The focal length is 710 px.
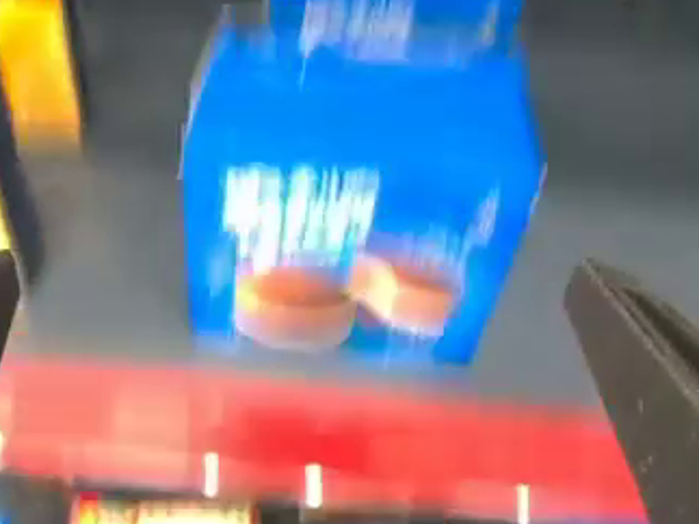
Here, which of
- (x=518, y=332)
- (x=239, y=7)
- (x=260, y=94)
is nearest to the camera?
(x=260, y=94)

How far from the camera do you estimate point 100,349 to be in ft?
0.91

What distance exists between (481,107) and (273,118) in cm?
7.1

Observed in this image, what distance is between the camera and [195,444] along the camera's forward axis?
27.5 cm

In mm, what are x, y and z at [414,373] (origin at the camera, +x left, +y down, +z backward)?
(-25, 44, -286)

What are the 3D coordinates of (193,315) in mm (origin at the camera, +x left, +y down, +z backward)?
(63, 21, -280)

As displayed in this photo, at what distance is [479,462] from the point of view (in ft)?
0.93

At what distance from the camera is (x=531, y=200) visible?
0.781ft

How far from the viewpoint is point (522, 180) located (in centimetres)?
23.5

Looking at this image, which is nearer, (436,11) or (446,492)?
(446,492)

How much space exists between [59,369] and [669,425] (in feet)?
0.75

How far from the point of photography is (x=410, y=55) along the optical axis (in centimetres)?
27.7

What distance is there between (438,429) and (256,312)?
0.273 ft

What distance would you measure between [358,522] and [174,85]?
390 millimetres

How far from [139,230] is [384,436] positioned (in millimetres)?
148

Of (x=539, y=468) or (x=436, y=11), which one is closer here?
(x=539, y=468)

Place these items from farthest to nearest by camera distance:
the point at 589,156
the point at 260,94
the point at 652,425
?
the point at 589,156 → the point at 260,94 → the point at 652,425

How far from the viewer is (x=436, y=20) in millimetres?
348

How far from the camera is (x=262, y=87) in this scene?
0.842 ft

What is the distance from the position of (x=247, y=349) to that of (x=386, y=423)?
0.06 m

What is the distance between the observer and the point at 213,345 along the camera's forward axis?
28.4 cm

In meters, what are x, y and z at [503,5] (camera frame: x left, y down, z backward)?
(-0.068, -0.117, -0.350)

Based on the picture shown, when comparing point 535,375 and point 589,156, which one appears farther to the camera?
point 589,156
